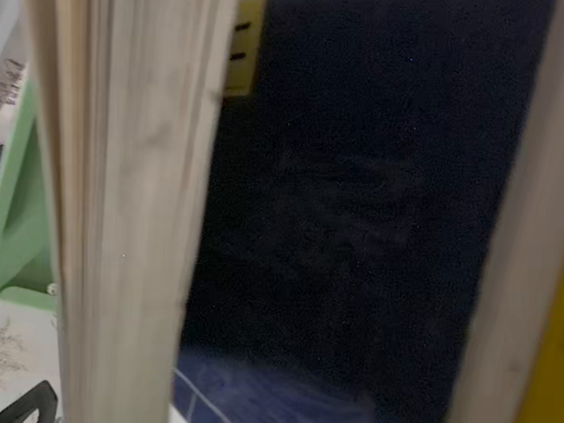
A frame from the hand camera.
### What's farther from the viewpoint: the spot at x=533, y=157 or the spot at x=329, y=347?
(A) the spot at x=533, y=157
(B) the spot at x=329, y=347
B

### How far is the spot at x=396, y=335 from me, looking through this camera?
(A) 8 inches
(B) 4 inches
B

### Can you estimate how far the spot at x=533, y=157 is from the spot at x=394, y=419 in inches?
2 inches

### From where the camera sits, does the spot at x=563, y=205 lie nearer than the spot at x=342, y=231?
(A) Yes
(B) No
A

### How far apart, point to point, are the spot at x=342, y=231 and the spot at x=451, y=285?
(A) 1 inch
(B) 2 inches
A

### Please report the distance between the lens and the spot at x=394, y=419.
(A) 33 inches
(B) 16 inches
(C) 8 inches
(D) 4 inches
D

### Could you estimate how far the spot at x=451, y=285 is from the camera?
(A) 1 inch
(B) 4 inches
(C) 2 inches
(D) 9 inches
B

